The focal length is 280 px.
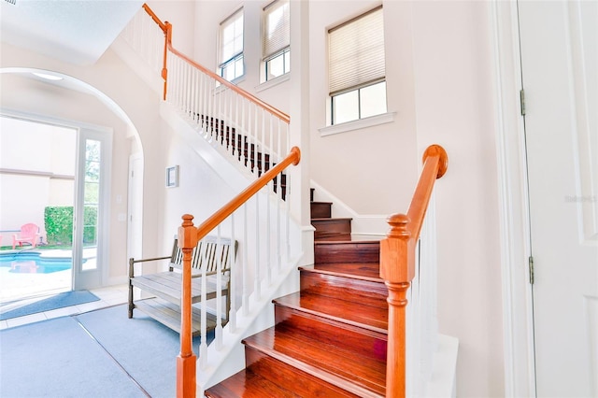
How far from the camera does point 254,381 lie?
5.15 ft

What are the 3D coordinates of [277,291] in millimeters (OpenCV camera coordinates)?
(-153, 646, 1975)

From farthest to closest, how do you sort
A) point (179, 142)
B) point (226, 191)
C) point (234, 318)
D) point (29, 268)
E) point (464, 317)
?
point (29, 268) > point (179, 142) > point (226, 191) > point (234, 318) > point (464, 317)

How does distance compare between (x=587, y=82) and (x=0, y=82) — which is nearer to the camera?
(x=587, y=82)

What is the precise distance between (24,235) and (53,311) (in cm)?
725

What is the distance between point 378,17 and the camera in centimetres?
316

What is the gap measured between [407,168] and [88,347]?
337 centimetres

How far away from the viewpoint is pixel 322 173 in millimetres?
3551

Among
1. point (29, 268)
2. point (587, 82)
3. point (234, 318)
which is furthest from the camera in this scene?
point (29, 268)

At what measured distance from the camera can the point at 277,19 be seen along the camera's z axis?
4320 mm

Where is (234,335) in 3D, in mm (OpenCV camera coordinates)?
(-386, 826, 1715)

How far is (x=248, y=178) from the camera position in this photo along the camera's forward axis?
9.05ft

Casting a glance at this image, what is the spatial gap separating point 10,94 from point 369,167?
15.7ft

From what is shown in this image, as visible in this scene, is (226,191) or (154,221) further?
(154,221)

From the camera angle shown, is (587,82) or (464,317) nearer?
(587,82)

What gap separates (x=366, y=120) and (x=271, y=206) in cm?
152

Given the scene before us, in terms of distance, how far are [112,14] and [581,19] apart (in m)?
3.29

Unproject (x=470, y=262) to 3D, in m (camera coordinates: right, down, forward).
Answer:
(0.84, 0.31, 1.39)

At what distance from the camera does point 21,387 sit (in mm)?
1946

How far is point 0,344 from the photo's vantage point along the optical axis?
2568 millimetres

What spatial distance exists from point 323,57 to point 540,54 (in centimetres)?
274

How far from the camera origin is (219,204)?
3.08 meters

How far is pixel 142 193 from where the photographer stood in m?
3.87
